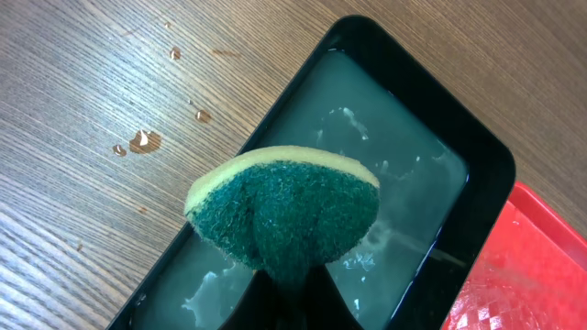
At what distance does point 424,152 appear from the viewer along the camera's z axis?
0.835 feet

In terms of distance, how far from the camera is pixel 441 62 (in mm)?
269

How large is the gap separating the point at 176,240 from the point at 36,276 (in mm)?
92

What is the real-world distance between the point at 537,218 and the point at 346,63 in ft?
0.769

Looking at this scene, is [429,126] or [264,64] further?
[429,126]

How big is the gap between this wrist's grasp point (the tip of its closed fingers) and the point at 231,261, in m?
0.125

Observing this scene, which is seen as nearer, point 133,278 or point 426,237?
point 133,278

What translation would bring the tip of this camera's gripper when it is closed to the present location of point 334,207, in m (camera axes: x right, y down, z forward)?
(0.013, -0.022, -0.009)

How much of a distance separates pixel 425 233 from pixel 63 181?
26.8 centimetres

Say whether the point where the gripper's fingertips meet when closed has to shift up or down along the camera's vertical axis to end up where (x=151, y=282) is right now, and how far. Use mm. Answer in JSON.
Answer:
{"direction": "down", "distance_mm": 40}

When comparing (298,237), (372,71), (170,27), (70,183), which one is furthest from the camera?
(372,71)

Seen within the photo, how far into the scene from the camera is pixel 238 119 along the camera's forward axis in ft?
0.710

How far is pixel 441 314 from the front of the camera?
0.690 feet

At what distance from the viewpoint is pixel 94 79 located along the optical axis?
0.192 m

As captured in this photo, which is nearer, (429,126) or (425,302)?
(425,302)

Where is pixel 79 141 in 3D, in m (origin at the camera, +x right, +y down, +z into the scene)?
(-0.137, -0.015, 0.188)

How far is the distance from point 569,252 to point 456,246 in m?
0.158

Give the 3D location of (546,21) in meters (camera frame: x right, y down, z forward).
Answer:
(0.262, -0.150, 0.307)

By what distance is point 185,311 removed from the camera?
0.198 meters

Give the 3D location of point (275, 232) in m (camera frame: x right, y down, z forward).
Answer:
(-0.005, 0.019, 0.083)

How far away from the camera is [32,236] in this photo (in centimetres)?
17.9

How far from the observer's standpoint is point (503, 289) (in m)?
0.274

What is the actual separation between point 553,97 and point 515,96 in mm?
51

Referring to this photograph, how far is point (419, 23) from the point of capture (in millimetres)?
265

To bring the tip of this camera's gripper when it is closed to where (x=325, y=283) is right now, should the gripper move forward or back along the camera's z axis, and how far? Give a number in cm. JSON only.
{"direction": "back", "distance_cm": 2.3}

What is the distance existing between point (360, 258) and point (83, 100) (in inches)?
8.87

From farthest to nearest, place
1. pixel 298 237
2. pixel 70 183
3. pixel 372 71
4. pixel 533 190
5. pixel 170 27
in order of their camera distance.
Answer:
1. pixel 533 190
2. pixel 372 71
3. pixel 170 27
4. pixel 70 183
5. pixel 298 237
